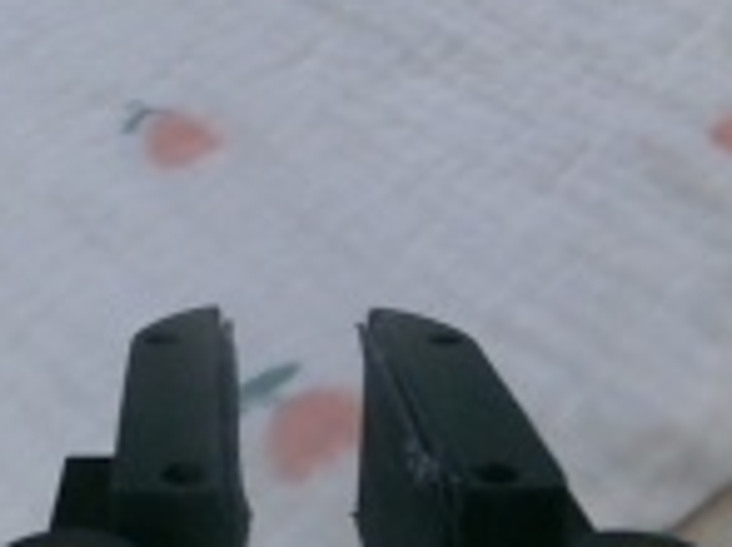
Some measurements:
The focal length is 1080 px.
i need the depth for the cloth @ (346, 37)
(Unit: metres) ~0.239 m
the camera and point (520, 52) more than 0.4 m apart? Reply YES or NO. NO
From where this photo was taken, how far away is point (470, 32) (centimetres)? ~23.5 cm
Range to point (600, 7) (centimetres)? ~23.5 cm
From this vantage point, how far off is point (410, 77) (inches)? ~9.0 in
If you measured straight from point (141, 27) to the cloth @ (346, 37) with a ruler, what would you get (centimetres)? ~4.9 cm
